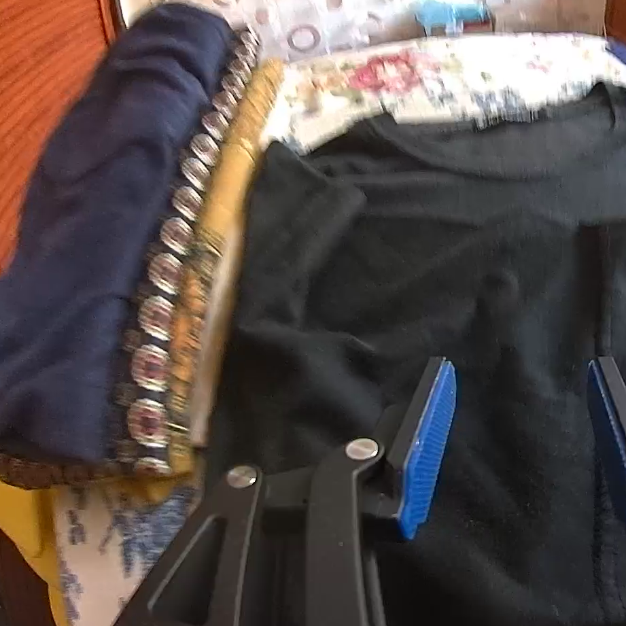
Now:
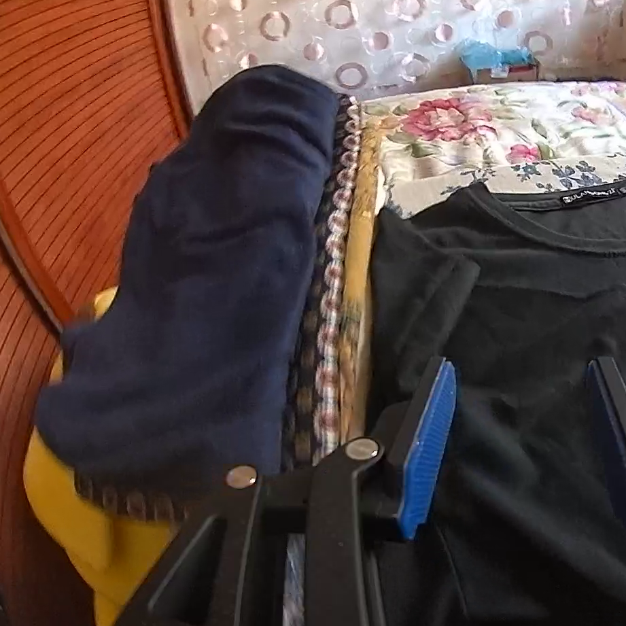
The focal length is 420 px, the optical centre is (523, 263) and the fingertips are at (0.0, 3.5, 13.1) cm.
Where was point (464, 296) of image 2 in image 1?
[339, 226]
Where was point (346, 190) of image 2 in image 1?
[220, 116]
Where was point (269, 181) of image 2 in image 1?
[136, 111]
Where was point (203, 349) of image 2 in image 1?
[55, 293]
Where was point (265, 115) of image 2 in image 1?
[150, 49]
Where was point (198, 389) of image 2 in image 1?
[40, 337]
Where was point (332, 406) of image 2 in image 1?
[163, 350]
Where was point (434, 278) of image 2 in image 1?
[307, 207]
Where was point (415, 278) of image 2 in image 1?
[289, 209]
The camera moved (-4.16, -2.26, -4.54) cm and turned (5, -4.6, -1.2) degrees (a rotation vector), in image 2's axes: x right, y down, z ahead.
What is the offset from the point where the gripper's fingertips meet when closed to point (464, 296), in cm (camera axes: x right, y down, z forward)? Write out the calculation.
Match in image 1: (339, 226)
Lens distortion: too large to triangulate
Depth ≈ 25.3 cm
Right of the camera = (x − centre x) × depth ÷ focal length = (464 − 523) × 25.3 ÷ 420 = -3.6 cm
Down from the camera = (y − centre y) × depth ÷ focal length = (296 − 263) × 25.3 ÷ 420 = 2.0 cm
From the fingertips = (right, down, depth) − fingertips = (-3.6, 2.0, 25.3) − (0.0, 3.5, 13.1) = (-3.6, -1.5, 12.2) cm
Between the fingers? no
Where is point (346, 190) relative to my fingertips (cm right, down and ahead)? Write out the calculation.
Match in image 1: (220, 116)
Lens distortion: too large to triangulate
Depth ≈ 24.6 cm
Right of the camera ≈ -11.2 cm
Down from the camera ≈ -4.6 cm
From the fingertips = (right, down, depth) − fingertips = (-11.2, -4.6, 24.6) − (0.0, 3.5, 13.1) = (-11.2, -8.1, 11.5) cm
Between the fingers? no
